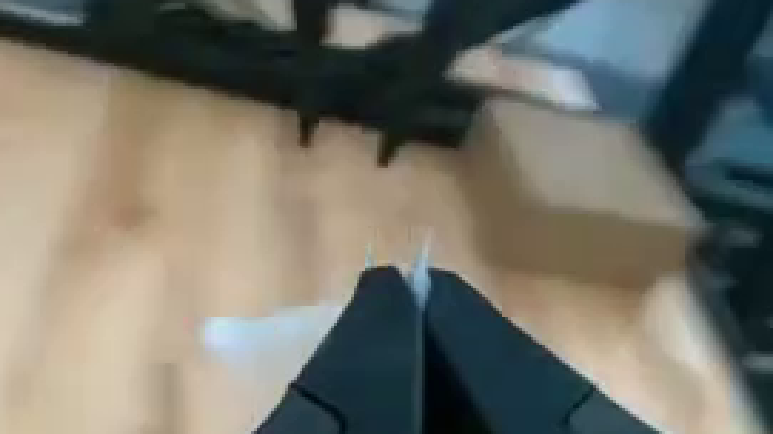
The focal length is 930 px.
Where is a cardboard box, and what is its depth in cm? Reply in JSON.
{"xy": [583, 212], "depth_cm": 51.0}
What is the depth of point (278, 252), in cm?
47.8
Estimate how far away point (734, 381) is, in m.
0.503
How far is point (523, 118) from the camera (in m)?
0.576
